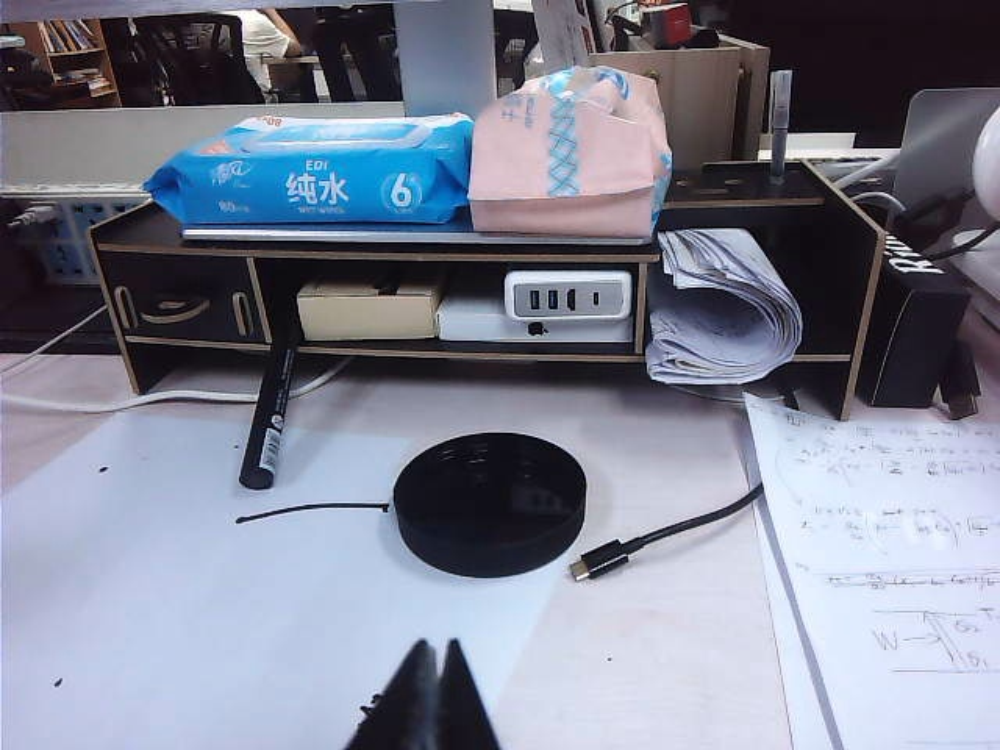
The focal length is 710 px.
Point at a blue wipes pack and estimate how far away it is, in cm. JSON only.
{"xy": [272, 171], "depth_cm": 43.0}
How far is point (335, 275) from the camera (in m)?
0.483
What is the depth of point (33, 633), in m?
0.312
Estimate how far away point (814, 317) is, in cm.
45.9
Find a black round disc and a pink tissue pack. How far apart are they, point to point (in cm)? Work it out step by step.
Black round disc: at (488, 503), depth ≈ 37.1 cm
Pink tissue pack: at (571, 152), depth ≈ 40.4 cm
Gap across the image ≈ 19.9 cm
Depth gap = 40.4 - 37.1 = 3.3 cm
Distance = √(gap across the image² + depth gap²) = √(19.9² + 3.3²) = 20.2 cm
